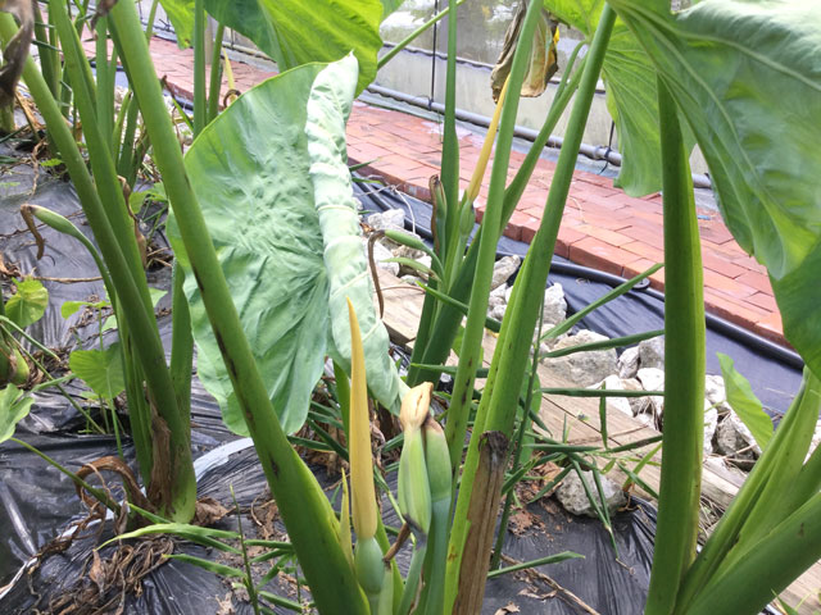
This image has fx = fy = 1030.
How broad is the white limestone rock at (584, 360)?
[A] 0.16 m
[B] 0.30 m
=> A
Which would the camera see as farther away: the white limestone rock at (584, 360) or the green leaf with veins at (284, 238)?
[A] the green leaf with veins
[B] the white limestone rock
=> B
